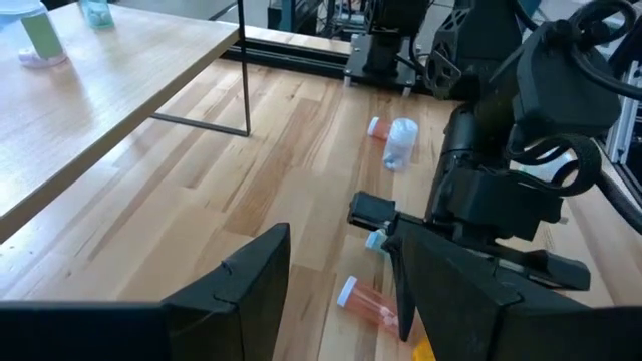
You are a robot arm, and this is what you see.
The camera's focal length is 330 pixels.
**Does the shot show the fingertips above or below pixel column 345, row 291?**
above

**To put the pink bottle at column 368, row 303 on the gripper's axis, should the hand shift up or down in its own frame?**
down

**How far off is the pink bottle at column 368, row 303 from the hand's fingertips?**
202 millimetres

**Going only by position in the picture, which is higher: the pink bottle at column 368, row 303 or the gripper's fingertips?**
the gripper's fingertips

